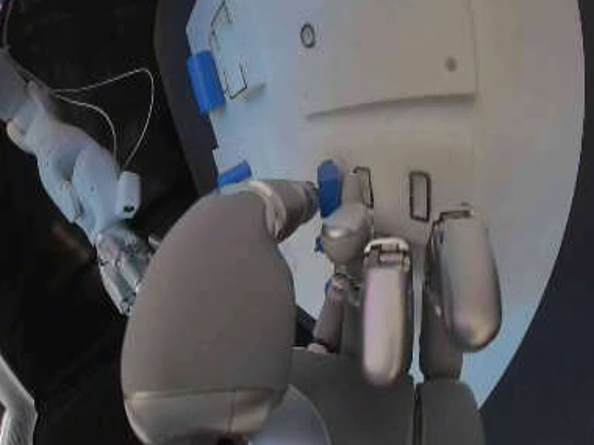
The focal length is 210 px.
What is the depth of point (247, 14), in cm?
13.3
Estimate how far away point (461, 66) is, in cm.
6.3
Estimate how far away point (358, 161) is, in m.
0.129
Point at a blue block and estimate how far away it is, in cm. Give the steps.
Pixel: (203, 75)
Opposite edges: (197, 53), (213, 110)
Size in pixels = √((213 - 197)² + (110 - 53)²) = 59 px
Physical size ≈ 5.9 cm
Distance = focal length · physical size / size in pixels = 210 · 5.9 / 59 = 21.0 cm
